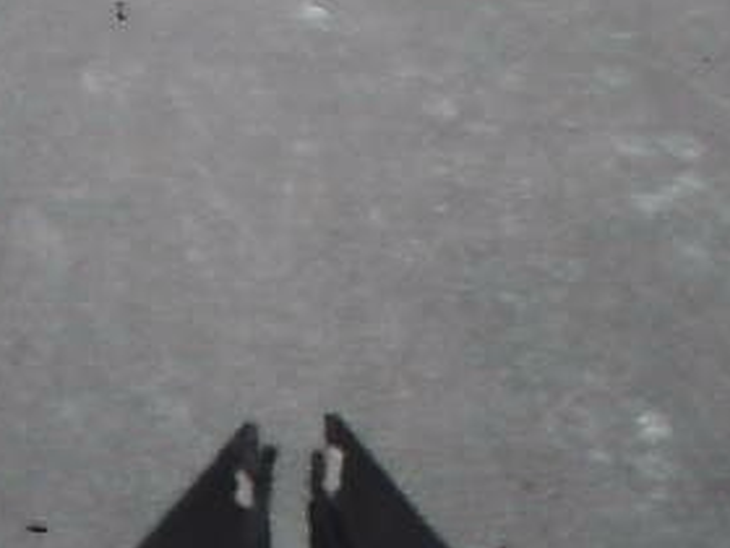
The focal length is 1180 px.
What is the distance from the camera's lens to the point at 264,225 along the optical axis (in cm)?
35.3

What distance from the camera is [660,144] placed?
42.9 cm

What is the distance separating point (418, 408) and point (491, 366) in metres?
0.028

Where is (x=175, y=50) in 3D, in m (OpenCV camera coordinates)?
(-0.070, -0.083, 0.430)

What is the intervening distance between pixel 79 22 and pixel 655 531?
0.911ft

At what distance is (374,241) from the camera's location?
35.6 cm

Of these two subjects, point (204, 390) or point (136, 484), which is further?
point (204, 390)

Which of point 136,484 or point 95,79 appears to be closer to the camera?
point 136,484

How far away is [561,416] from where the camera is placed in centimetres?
30.9

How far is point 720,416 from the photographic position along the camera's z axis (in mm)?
319

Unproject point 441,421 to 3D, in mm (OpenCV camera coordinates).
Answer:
(19, 36, 300)

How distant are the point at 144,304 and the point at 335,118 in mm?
122

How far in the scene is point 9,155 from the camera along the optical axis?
0.360 m

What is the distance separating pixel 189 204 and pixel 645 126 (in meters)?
0.180

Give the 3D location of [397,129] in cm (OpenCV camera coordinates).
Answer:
(1.1, -5.0, 41.1)

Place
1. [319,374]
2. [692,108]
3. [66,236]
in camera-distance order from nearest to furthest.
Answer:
[319,374]
[66,236]
[692,108]

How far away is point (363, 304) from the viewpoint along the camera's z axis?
13.06 inches

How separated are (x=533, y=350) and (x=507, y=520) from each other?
2.45 inches

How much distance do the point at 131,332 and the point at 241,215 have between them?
64mm

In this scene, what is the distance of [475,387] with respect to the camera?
1.024 feet

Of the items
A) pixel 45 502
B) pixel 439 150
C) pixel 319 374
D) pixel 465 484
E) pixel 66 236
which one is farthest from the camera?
pixel 439 150

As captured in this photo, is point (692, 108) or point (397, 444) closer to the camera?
point (397, 444)

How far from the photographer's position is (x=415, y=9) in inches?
19.40
